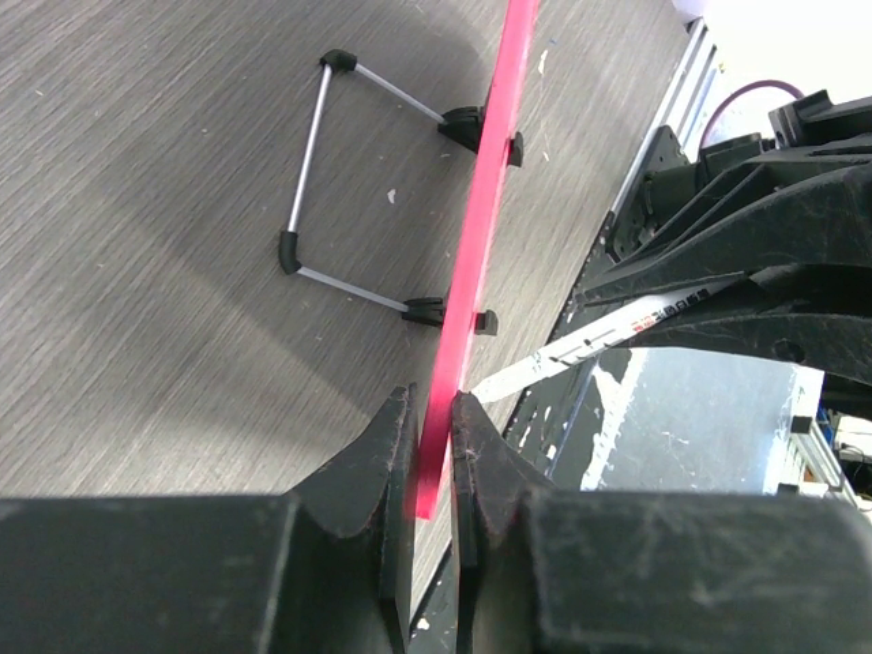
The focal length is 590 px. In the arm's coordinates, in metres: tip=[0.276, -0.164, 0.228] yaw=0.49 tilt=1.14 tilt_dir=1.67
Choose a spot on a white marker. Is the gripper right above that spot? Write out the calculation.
White marker: at (611, 330)
Going straight down, the gripper lands at: (179, 403)
Gap right in the picture ≈ 0.076 m
Gap up in the picture ≈ 0.024 m
Picture right, in the arm's axes = (cos(yaw), sin(yaw)) = (cos(0.49), sin(0.49)) = (0.882, 0.471)
Picture up, in the arm's axes = (-sin(yaw), cos(yaw)) = (-0.471, 0.882)
Move = gap right · picture right + gap up · picture up = 0.076 · (0.882, 0.471) + 0.024 · (-0.471, 0.882) = (0.056, 0.057) m
Target = tip + move = (0.276, -0.164) + (0.056, 0.057) = (0.332, -0.107) m
Length of the move = √(0.056² + 0.057²) = 0.080 m
Lined up (within 0.02 m)? 0.080 ≥ 0.02, so no
